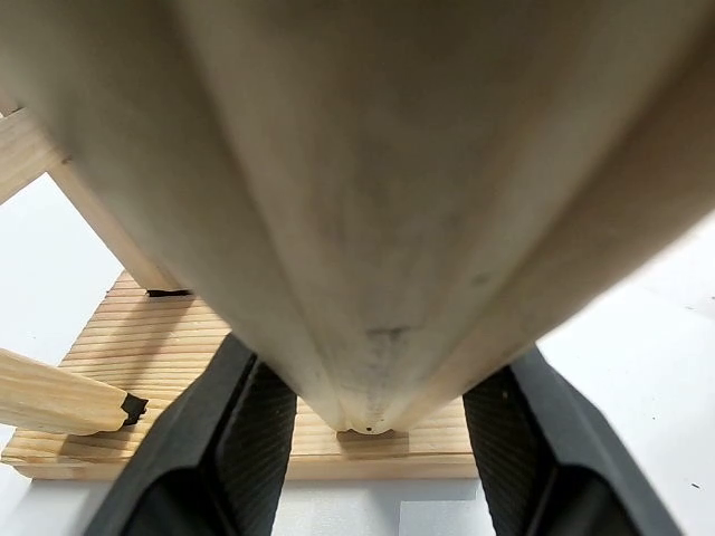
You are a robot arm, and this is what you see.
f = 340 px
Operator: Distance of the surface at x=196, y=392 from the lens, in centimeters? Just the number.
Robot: 6
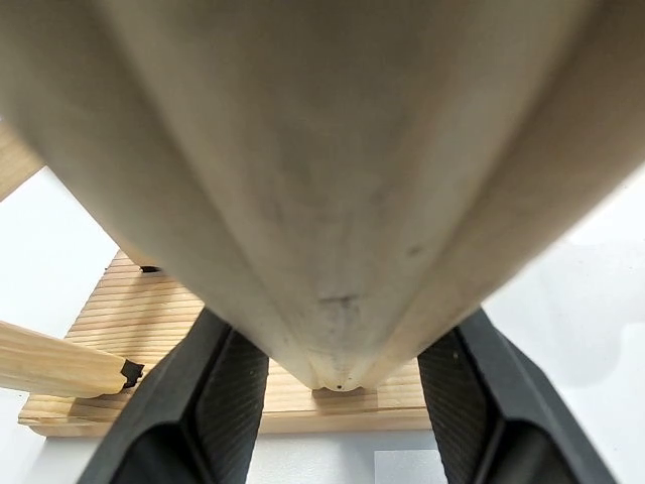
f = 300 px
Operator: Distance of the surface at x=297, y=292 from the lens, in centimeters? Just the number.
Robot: 5
